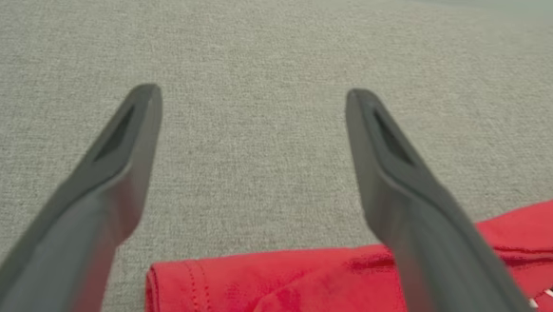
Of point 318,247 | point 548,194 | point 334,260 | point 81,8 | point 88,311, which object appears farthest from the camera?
point 81,8

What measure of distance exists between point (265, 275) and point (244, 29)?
19.8 centimetres

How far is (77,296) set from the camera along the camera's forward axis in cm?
6.7

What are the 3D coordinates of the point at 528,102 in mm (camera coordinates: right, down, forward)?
(176, -38, 333)

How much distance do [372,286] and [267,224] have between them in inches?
2.07

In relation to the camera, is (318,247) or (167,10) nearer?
(318,247)

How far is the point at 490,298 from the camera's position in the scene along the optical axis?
0.220 feet

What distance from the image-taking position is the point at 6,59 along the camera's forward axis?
0.252 m

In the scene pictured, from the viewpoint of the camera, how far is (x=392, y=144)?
0.292 feet

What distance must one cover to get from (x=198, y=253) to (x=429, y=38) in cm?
27.0

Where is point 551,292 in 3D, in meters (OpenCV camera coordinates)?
(0.124, 0.061, 0.228)

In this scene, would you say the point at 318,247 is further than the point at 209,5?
No

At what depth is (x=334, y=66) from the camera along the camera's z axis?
314mm

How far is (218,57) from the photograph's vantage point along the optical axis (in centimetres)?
29.3

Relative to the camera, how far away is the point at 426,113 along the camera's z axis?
297 mm

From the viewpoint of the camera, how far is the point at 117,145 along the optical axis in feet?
0.286

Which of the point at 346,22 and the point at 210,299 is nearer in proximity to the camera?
the point at 210,299

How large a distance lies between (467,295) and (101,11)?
30.3 cm

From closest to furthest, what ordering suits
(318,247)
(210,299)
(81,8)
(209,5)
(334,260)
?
(210,299)
(334,260)
(318,247)
(81,8)
(209,5)

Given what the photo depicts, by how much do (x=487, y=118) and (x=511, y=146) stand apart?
0.080 feet

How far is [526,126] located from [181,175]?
0.228 m

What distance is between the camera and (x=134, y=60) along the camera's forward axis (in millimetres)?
275

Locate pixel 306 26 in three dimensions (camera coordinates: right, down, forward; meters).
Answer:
(0.024, -0.100, 0.347)
